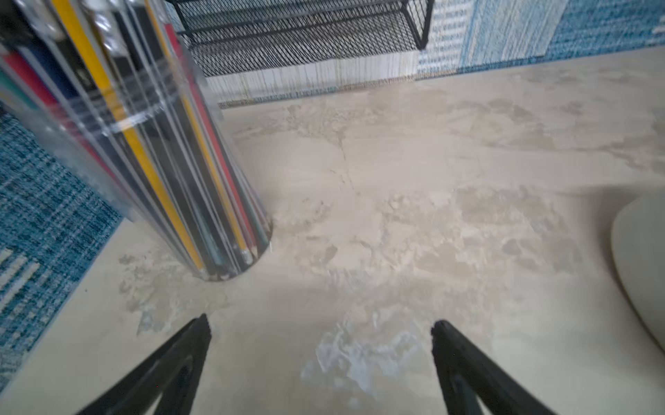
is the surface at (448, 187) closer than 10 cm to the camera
No
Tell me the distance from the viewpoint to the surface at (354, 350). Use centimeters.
Roughly 15.2 cm.
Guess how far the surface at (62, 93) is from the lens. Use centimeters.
8.8 cm from the camera.
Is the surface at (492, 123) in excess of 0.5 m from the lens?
No
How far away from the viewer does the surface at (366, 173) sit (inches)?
9.9 in from the camera.
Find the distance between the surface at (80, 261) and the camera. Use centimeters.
Roughly 27.0 cm.
